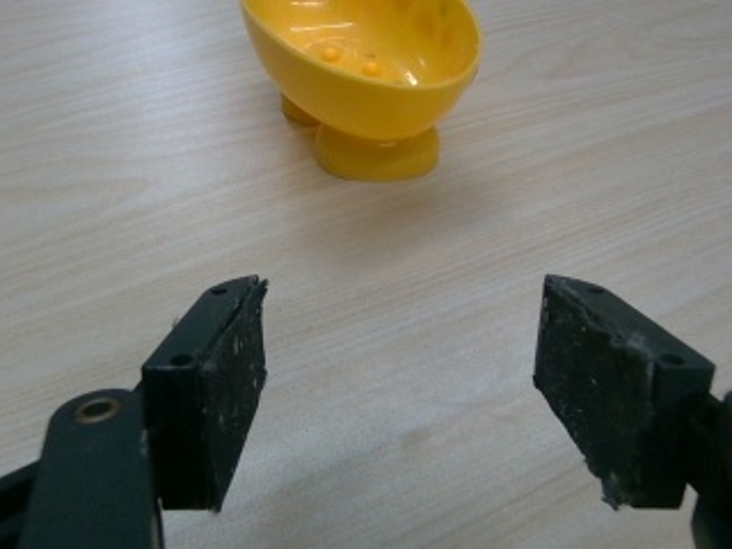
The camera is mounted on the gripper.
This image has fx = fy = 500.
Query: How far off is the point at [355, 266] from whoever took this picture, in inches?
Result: 8.9 in
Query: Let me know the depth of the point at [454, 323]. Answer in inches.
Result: 8.2 in
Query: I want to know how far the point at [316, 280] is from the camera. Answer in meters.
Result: 0.219 m
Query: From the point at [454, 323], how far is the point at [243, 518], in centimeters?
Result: 10.8 cm
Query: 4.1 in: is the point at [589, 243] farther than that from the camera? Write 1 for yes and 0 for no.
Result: 1
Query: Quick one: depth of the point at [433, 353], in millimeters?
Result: 199 mm
